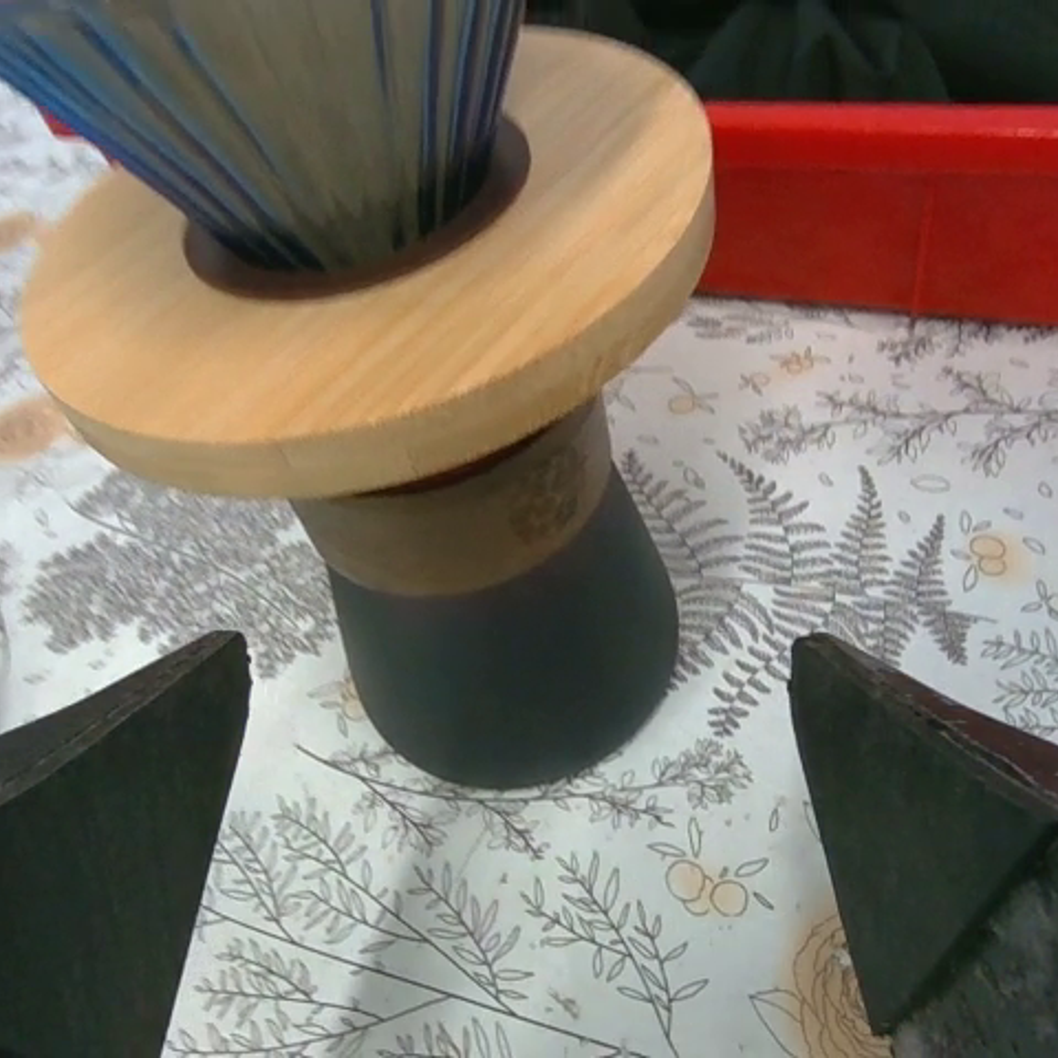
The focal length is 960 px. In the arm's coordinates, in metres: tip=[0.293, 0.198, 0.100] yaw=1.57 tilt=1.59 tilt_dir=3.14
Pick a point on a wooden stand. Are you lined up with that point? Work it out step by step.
Wooden stand: at (391, 402)
Spot straight below the gripper: (603, 890)
Gap right in the image ≈ -0.007 m
Gap up in the image ≈ 0.013 m
Image right, in the arm's axes = (cos(yaw), sin(yaw)) = (cos(1.57), sin(1.57)) = (0.001, 1.000)
Image up, in the arm's axes = (-sin(yaw), cos(yaw)) = (-1.000, 0.001)
Move = gap right × image right + gap up × image up = -0.007 × (0.001, 1.000) + 0.013 × (-1.000, 0.001) = (-0.013, -0.007) m
Target = tip + move = (0.293, 0.198) + (-0.013, -0.007) = (0.280, 0.191) m
Length of the move = √((-0.013)² + (-0.007)²) = 0.015 m
Lined up (within 0.02 m)? 0.015 < 0.02, so yes
